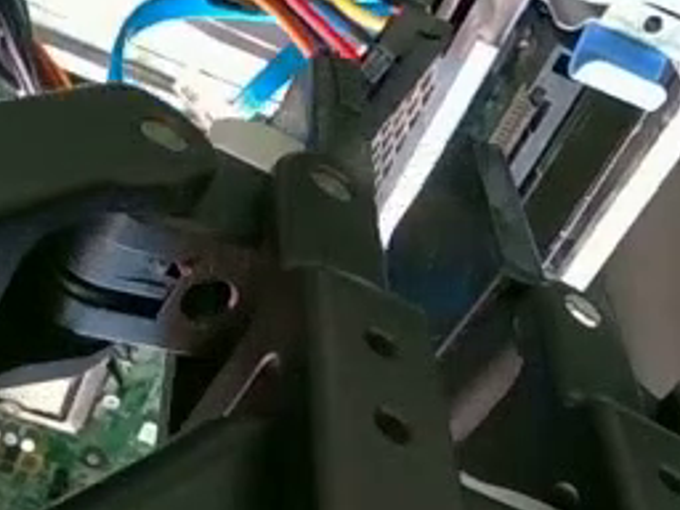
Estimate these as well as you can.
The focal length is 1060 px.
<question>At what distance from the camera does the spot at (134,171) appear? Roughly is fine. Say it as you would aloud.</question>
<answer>Four inches</answer>
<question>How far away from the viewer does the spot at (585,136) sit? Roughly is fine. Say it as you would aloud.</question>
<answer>Eight inches</answer>
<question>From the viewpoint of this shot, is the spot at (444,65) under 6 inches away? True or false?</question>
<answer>False</answer>
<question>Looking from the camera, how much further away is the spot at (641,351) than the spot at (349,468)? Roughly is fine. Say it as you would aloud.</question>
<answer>Nine inches</answer>
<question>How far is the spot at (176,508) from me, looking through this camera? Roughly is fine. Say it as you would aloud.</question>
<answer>Three inches</answer>
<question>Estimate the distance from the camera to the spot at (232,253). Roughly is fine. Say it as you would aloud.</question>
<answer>Five inches</answer>
